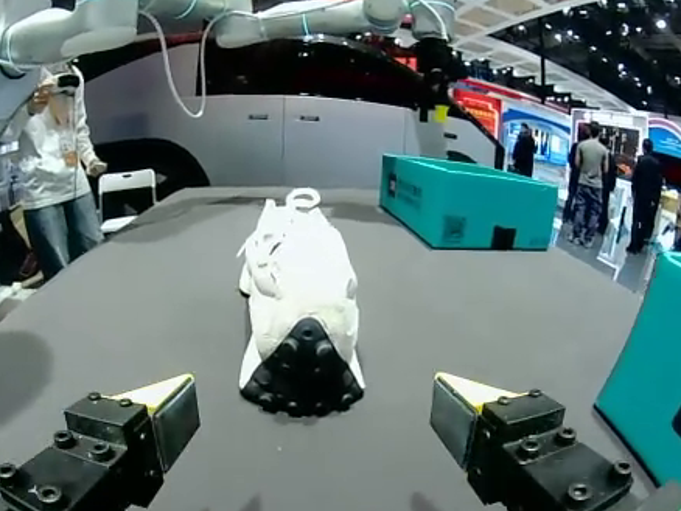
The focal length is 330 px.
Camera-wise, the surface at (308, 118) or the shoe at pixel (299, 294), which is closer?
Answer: I'd say the shoe at pixel (299, 294).
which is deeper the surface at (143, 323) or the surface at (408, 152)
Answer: the surface at (408, 152)
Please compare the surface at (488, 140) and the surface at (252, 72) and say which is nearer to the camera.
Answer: The surface at (252, 72), by the look of it.
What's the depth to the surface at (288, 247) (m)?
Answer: It's 0.21 metres away.
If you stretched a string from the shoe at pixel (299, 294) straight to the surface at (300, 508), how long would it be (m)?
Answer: Around 0.13 metres.
